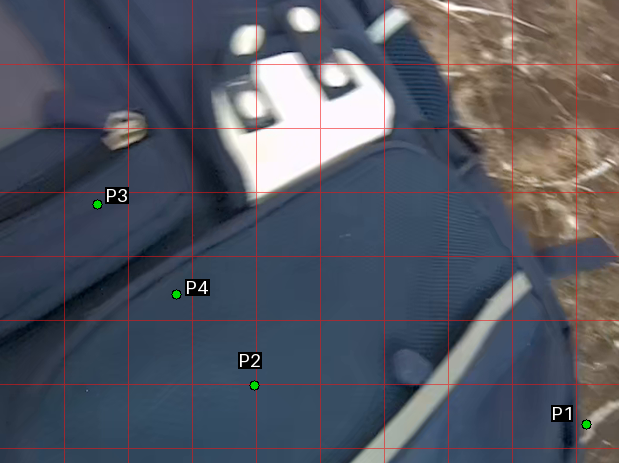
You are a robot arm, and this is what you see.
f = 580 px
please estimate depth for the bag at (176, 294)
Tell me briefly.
The bag at (176, 294) sits about 23.9 centimeters away.

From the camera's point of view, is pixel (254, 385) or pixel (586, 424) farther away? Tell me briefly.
Pixel (586, 424) is further.

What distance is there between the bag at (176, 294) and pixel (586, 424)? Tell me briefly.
My estimate is 34.7 centimeters.

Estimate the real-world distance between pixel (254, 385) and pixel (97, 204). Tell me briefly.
Roughly 9.2 centimeters.

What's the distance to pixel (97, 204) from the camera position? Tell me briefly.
About 24.1 centimeters from the camera.

